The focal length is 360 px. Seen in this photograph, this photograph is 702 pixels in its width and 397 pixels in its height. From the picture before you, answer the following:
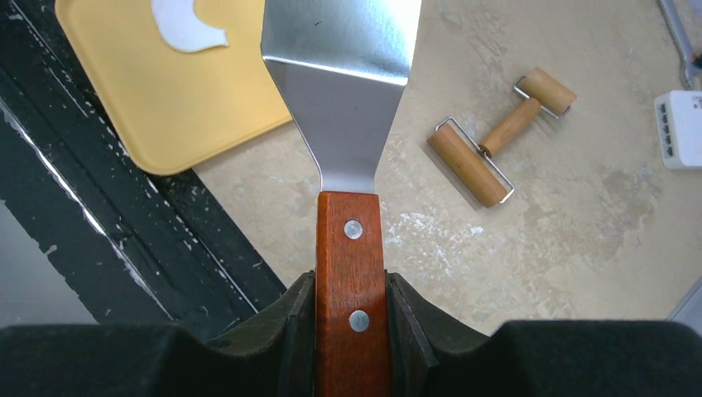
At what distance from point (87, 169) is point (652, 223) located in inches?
26.01

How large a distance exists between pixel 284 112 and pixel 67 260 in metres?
0.250

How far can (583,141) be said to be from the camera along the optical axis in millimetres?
460

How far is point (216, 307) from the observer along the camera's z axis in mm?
351

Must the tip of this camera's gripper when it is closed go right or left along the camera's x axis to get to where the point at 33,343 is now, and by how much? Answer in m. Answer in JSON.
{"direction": "left", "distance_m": 0.028}

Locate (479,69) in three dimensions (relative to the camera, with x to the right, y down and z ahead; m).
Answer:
(0.152, -0.167, 0.445)

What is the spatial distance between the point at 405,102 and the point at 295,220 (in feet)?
0.611

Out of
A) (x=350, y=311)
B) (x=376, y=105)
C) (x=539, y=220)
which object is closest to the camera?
(x=350, y=311)

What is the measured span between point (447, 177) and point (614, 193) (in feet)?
0.759

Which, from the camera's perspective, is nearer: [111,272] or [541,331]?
[541,331]

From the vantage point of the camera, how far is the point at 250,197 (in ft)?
1.229

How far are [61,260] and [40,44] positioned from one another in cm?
21.7

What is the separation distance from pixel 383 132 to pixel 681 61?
0.602 meters

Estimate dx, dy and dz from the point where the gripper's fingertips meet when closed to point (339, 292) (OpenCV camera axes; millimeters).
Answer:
(-4, 2, -34)

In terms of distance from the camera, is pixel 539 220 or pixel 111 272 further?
pixel 539 220

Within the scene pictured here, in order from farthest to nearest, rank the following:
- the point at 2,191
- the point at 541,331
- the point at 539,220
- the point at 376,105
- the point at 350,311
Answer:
1. the point at 539,220
2. the point at 2,191
3. the point at 376,105
4. the point at 350,311
5. the point at 541,331

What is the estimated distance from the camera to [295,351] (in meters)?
0.073

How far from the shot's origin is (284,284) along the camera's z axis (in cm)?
37.0

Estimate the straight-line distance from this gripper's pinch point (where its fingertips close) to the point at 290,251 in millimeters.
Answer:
238

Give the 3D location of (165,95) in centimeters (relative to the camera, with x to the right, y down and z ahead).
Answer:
(-19.9, -11.1, 36.8)

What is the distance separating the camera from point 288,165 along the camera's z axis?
386 mm

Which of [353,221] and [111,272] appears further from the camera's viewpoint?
[111,272]

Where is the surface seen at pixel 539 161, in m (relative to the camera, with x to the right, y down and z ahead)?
(0.226, -0.052, 0.444)

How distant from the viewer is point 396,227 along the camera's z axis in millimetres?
399

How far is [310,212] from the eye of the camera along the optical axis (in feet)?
1.259

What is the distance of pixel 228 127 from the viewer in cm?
37.6

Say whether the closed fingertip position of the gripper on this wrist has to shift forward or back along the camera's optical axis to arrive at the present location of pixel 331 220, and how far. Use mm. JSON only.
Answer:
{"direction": "back", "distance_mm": 24}
